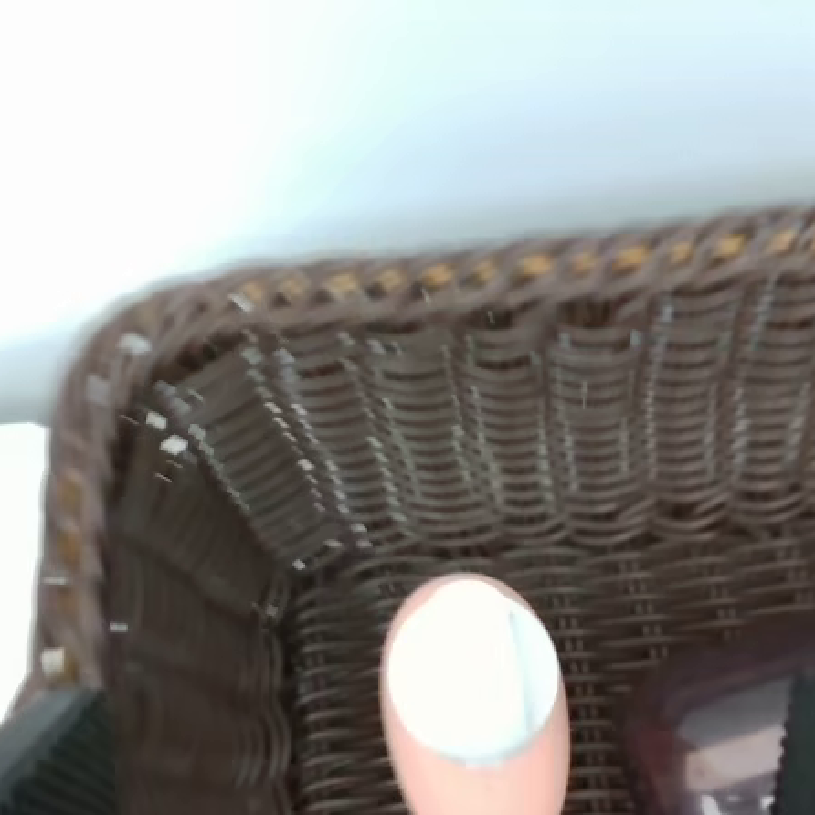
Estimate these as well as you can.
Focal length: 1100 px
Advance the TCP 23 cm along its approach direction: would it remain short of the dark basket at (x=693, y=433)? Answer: Nope.
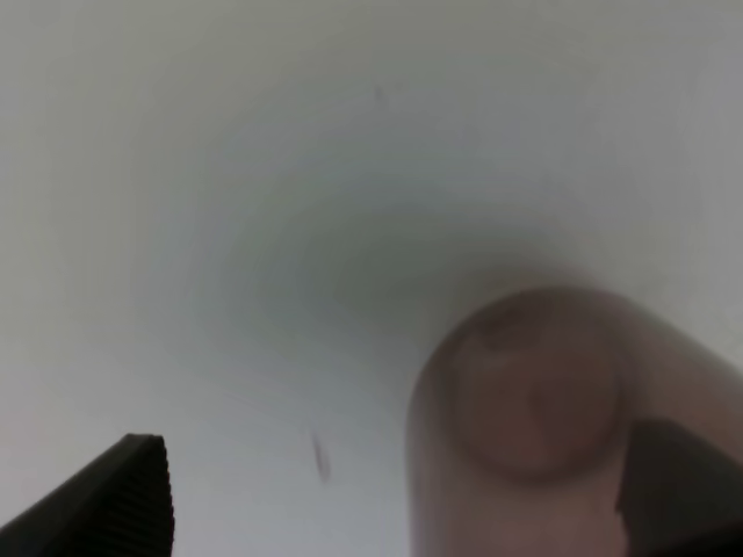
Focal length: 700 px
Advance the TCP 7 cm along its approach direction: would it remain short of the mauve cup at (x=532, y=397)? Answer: Nope.
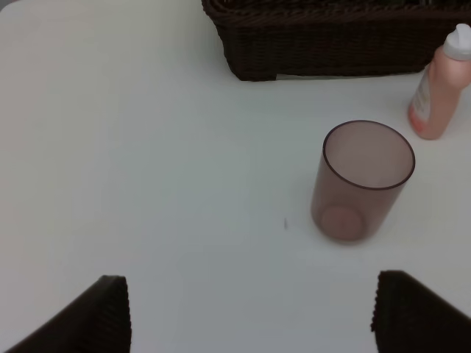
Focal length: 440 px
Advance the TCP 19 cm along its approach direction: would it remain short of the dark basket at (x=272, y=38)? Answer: Yep.
